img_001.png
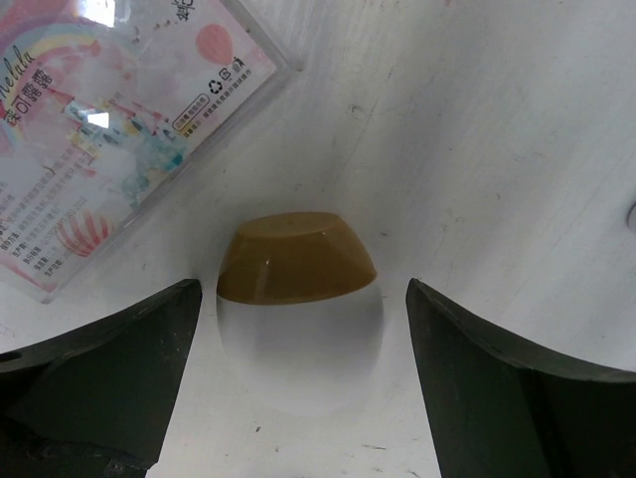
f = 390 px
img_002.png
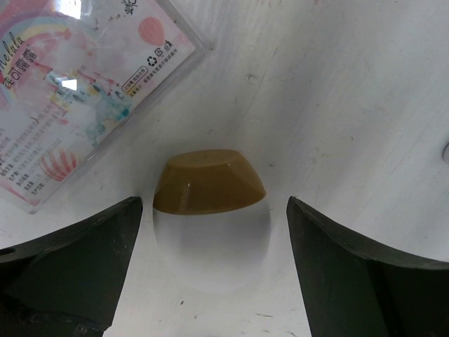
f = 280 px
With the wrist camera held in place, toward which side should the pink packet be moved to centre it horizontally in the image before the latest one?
right
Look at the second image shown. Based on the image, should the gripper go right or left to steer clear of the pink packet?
right
